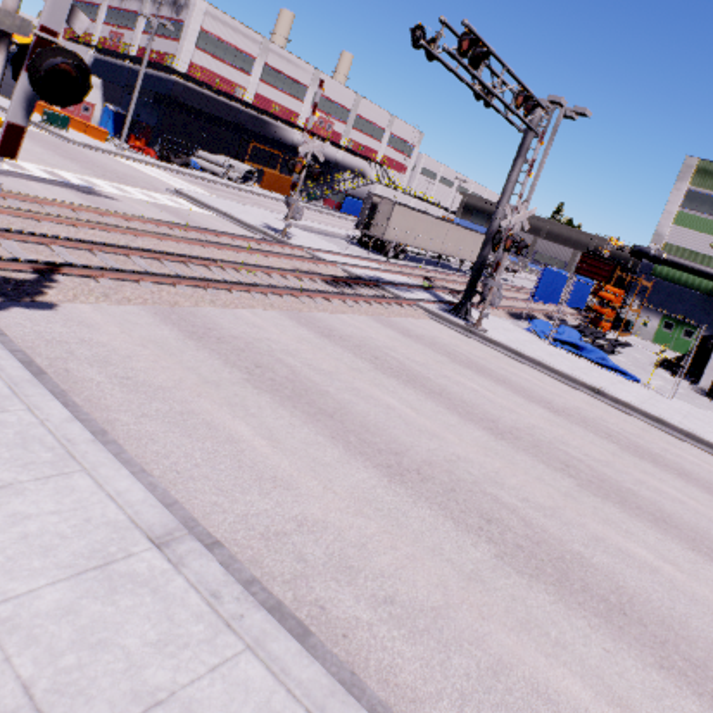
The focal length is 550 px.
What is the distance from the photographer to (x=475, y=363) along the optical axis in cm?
1645

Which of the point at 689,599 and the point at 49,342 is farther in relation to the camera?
the point at 49,342

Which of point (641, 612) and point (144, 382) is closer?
point (641, 612)

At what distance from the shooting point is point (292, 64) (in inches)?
2344

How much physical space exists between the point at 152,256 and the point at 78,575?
38.1 ft

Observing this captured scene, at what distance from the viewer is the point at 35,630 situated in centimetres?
418

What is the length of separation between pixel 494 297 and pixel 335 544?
15.4 meters

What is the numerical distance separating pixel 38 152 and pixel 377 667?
3067 centimetres

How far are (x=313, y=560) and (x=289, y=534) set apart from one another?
1.40 ft

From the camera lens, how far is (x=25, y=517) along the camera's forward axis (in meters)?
5.09

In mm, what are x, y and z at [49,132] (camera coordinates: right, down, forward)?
(-21019, -15777, 39263)

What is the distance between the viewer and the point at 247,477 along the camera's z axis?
280 inches

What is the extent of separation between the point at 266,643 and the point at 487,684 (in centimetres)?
208

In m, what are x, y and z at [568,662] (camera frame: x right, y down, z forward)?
(2.16, 3.01, 5.76)

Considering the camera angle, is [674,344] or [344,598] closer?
[344,598]

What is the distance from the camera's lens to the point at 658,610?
710 cm

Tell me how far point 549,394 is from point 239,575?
12.4 meters

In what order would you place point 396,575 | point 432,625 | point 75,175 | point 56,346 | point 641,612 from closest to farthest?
point 432,625
point 396,575
point 641,612
point 56,346
point 75,175

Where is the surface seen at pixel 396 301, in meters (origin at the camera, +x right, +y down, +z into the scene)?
(1.57, -2.15, 20.52)

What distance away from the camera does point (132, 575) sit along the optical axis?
483cm

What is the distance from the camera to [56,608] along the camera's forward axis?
4.38m

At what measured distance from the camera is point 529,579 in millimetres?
6886

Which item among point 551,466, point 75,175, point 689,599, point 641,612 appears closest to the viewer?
point 641,612
